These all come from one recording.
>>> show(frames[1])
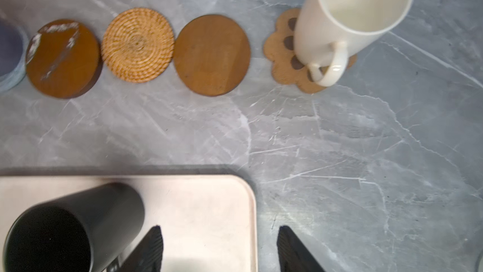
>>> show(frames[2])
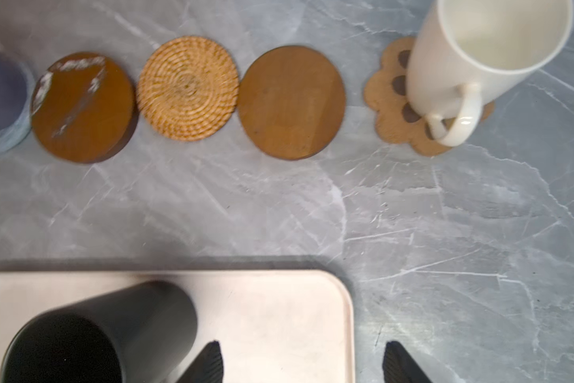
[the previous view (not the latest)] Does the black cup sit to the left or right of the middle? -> Left.
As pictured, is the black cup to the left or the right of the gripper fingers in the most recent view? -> Left.
